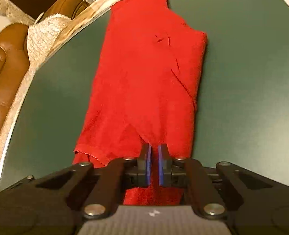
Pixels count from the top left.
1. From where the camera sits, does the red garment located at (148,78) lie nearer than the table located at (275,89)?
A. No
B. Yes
A. No
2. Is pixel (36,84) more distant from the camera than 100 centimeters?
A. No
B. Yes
A. No
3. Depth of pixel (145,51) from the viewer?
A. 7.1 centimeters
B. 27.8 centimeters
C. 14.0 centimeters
B. 27.8 centimeters
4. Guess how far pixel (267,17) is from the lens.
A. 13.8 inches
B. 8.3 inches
B. 8.3 inches
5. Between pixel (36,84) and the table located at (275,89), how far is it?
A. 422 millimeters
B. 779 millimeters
B. 779 millimeters
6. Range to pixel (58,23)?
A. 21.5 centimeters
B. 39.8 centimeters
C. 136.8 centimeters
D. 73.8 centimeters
C. 136.8 centimeters
